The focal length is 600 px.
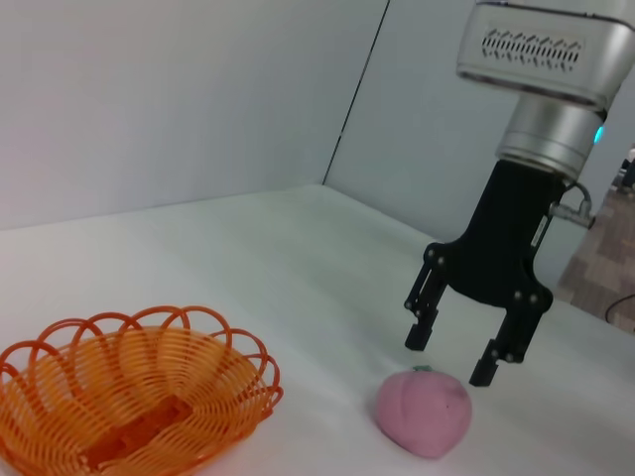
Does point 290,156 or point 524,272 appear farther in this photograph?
point 290,156

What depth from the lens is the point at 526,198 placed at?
0.383 metres

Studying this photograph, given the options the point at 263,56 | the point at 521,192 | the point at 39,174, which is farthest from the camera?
the point at 263,56

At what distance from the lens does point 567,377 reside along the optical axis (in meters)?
0.585

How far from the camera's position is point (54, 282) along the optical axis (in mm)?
454

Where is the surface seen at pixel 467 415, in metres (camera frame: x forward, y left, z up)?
(0.404, -0.104, -0.116)

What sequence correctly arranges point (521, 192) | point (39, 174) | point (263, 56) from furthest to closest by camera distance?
point (263, 56) > point (39, 174) > point (521, 192)

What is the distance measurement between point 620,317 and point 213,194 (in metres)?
2.436

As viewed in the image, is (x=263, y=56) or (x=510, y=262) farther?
(x=263, y=56)

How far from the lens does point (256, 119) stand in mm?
719

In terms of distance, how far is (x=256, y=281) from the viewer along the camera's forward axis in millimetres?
561

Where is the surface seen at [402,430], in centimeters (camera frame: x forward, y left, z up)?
(39.6, -5.9, -12.4)

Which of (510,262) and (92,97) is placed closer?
(510,262)

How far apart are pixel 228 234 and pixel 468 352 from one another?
0.886 feet

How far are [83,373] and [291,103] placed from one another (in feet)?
1.610

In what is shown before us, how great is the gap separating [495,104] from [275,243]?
369 millimetres

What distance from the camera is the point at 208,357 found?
401mm

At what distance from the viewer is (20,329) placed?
392 mm

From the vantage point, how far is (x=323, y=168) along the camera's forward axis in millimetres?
922

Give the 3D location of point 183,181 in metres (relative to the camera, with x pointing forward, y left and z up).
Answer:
(0.661, 0.140, 0.065)

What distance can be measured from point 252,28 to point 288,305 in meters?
0.302

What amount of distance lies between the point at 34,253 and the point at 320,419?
0.263 m

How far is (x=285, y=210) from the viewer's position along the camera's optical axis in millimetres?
773
